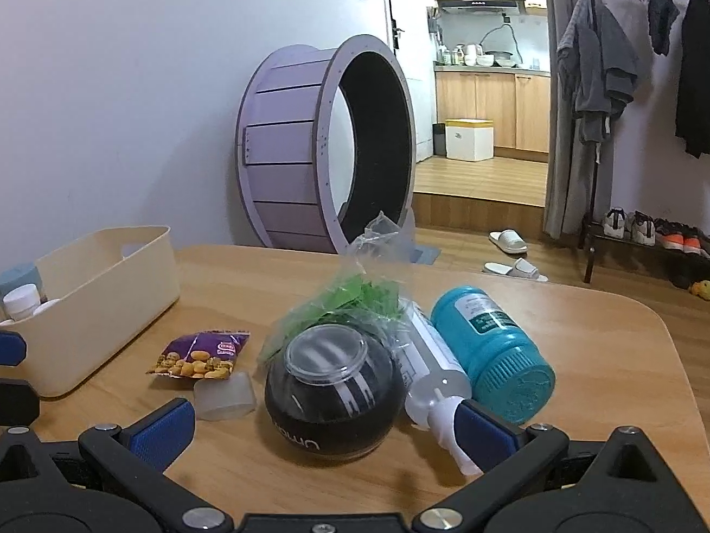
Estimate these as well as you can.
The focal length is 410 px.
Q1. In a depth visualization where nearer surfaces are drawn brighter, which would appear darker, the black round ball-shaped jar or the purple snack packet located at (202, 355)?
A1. The purple snack packet.

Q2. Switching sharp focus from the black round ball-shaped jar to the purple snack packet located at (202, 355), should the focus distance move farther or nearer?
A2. Farther.

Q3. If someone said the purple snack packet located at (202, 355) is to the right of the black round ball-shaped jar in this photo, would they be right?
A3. No.

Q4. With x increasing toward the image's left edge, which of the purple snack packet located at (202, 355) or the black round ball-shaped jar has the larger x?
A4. The purple snack packet.

